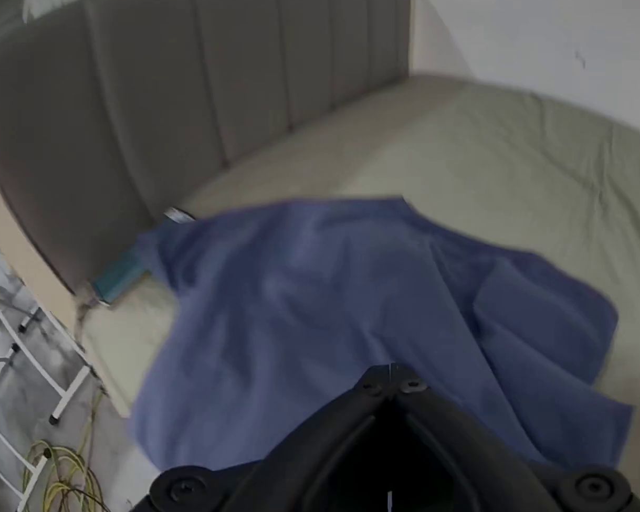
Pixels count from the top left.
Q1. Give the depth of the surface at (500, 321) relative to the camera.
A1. About 0.209m.

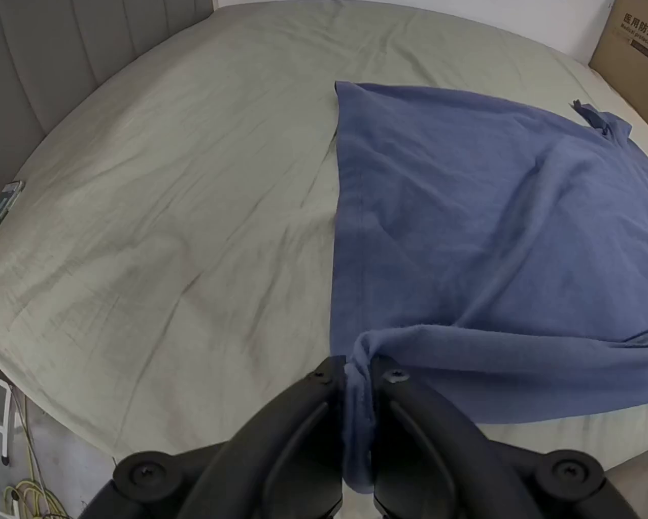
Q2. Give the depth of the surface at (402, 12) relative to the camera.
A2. About 0.617m.

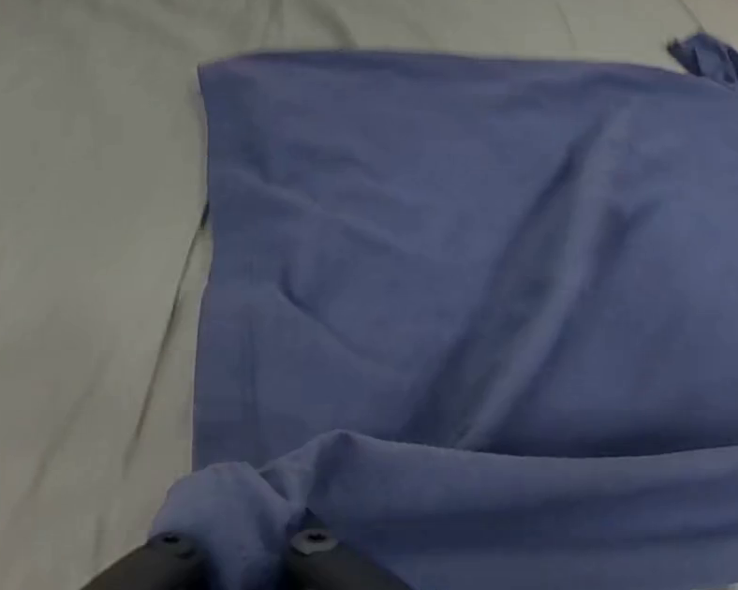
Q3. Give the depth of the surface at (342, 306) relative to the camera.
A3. About 0.235m.

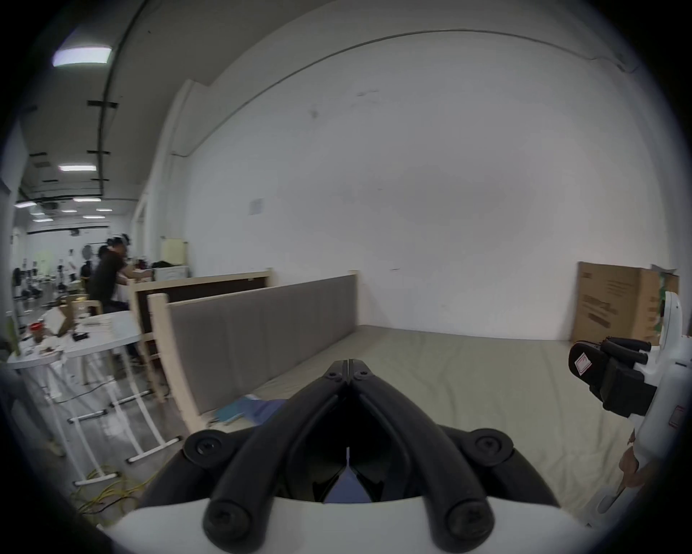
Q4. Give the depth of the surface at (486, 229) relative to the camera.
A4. About 1.012m.

